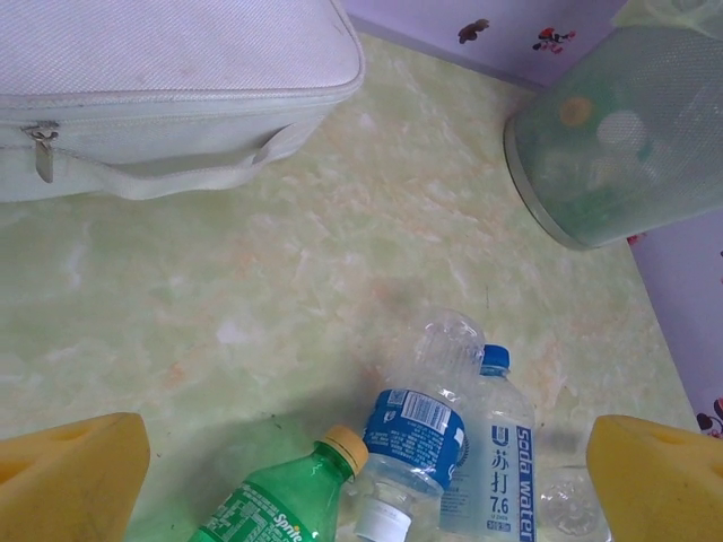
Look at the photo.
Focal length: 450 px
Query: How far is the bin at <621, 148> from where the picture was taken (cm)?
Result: 44.6 cm
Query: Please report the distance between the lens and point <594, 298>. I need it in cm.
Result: 56.2 cm
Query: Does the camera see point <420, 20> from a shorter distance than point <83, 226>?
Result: no
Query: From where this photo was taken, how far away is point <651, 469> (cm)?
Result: 7.5 cm
